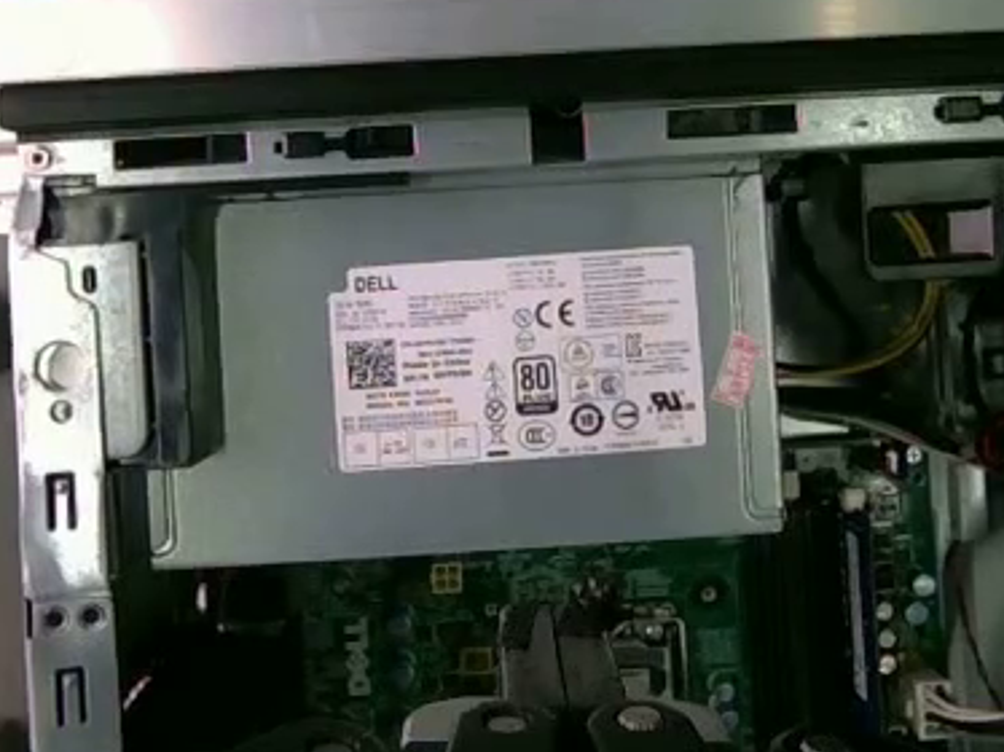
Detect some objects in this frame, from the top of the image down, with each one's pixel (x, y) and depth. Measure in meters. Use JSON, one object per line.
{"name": "yellow cable", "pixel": [922, 320], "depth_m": 0.313}
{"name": "green motherboard", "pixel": [897, 627], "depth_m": 0.358}
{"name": "green motherboard", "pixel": [382, 640], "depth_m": 0.361}

